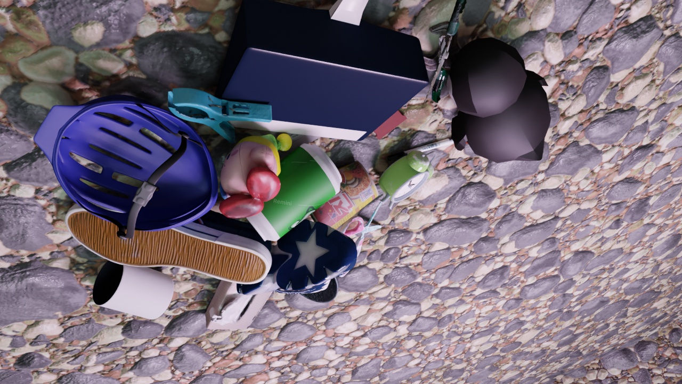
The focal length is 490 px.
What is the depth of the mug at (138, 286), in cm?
81.2
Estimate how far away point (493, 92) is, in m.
0.615
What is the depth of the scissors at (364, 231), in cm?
88.6
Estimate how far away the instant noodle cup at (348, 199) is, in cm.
78.9
